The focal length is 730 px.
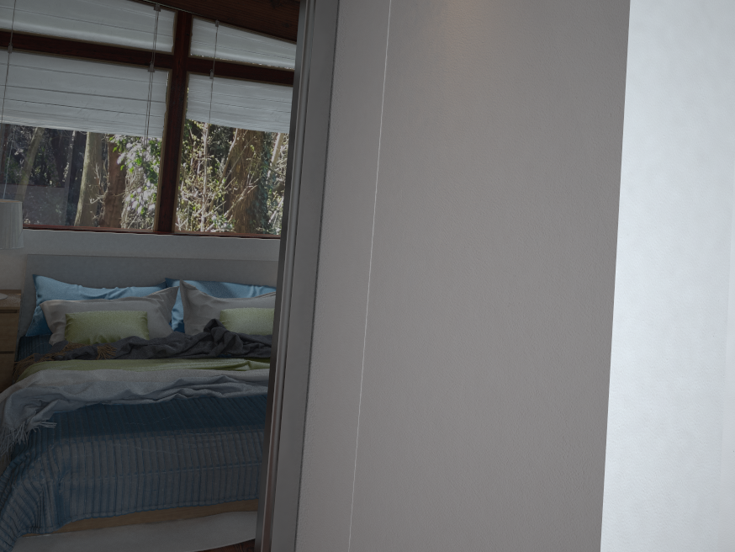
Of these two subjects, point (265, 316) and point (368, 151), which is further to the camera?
point (265, 316)

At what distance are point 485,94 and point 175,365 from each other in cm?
327

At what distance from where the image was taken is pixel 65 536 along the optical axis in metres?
2.89

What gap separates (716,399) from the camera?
2.62 ft

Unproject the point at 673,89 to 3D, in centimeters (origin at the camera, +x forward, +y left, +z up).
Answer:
(73, -31, 19)

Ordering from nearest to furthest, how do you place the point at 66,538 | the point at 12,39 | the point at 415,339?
the point at 415,339
the point at 66,538
the point at 12,39

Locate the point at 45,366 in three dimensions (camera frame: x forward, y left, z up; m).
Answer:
(3.66, 1.55, -0.42)

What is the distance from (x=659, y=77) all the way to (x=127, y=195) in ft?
16.2

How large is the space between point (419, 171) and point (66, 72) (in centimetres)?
456

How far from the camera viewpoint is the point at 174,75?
17.1 ft

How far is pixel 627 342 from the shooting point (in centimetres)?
74

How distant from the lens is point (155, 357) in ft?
13.3

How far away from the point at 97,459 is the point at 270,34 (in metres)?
3.55

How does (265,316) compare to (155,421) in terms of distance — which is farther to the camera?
(265,316)

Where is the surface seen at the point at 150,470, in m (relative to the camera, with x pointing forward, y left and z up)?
(3.01, 0.83, -0.73)

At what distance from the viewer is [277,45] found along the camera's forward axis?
5479mm

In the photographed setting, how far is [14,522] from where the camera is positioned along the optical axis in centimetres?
280

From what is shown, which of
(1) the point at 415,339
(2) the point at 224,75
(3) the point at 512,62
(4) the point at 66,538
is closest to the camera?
(3) the point at 512,62

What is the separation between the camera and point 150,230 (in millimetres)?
5313

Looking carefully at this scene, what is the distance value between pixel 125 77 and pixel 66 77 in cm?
39

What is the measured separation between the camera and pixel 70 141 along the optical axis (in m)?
5.01

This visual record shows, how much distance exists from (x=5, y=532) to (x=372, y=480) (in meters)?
2.08

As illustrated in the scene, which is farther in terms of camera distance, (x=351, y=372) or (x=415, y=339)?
(x=351, y=372)
